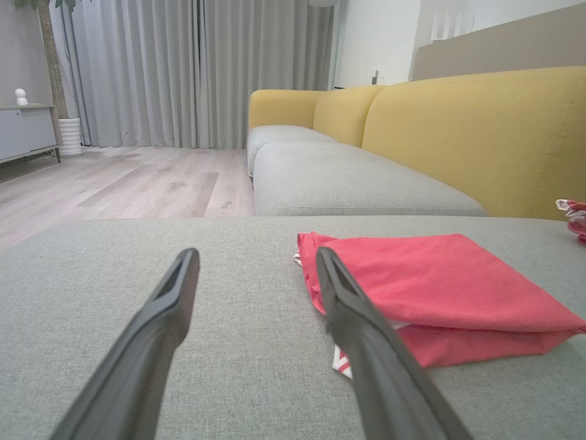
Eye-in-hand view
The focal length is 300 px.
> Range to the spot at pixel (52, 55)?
2.47 m
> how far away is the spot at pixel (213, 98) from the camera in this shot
3.43 m
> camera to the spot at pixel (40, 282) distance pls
0.28 m
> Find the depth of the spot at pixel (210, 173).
2.34 m
